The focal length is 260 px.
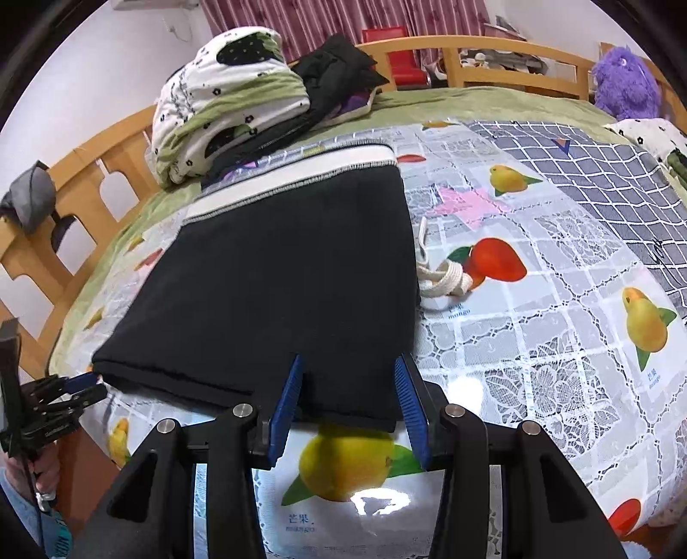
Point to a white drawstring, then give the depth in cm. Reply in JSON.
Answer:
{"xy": [442, 275], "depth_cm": 18.0}

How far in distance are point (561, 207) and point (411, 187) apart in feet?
0.610

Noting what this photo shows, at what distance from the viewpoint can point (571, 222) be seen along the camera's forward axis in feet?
0.641

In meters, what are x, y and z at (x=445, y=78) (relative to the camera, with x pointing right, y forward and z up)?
(0.650, 1.256, 1.439)

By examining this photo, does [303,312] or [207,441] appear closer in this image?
[207,441]

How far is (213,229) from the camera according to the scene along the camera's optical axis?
0.879ft

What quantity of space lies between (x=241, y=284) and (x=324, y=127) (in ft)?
2.116

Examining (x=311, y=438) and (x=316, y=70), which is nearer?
(x=311, y=438)

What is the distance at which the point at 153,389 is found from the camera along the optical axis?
19.2cm

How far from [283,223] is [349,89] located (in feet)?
2.139

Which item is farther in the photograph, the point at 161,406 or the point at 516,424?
the point at 161,406

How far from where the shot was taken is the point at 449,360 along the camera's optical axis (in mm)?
154

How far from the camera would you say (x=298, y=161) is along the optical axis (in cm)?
25.5

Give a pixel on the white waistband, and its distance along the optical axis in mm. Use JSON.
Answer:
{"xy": [301, 176], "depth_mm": 242}

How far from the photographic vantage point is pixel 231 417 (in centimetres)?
7.1

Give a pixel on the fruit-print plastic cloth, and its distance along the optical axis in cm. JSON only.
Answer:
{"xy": [537, 344], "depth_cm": 13.9}

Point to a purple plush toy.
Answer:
[623,82]

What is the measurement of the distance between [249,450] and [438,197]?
294 millimetres

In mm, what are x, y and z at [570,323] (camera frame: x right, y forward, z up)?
(157, 138, -21)

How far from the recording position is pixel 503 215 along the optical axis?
229 mm

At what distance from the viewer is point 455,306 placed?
179mm
